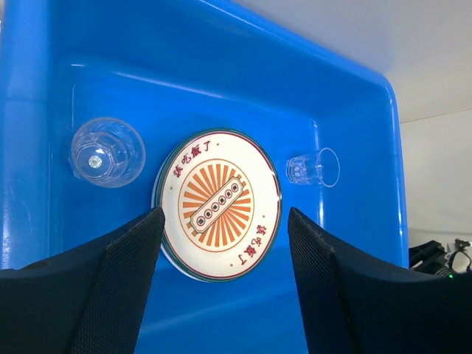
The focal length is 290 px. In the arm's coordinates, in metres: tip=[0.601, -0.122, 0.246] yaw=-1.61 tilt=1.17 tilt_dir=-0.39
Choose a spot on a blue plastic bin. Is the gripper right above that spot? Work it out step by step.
Blue plastic bin: at (175, 68)
Spot straight below the gripper: (105, 219)
Offset right in the picture ~ 0.054 m
Offset up in the picture ~ 0.181 m
Picture right, in the arm's axes = (cos(yaw), sin(yaw)) = (cos(-1.61), sin(-1.61)) = (-0.039, -0.999)
Picture up, in the arm's axes = (-sin(yaw), cos(yaw)) = (0.999, -0.039)
Move = offset right * picture right + offset up * picture up = 0.054 * (-0.039, -0.999) + 0.181 * (0.999, -0.039) = (0.179, -0.061) m
Goal = tip + move = (0.601, -0.122) + (0.179, -0.061) = (0.780, -0.183) m
Length of the move = sqrt(0.179**2 + (-0.061)**2) = 0.189 m
Lined up (within 0.02 m)? 0.189 >= 0.02, so no
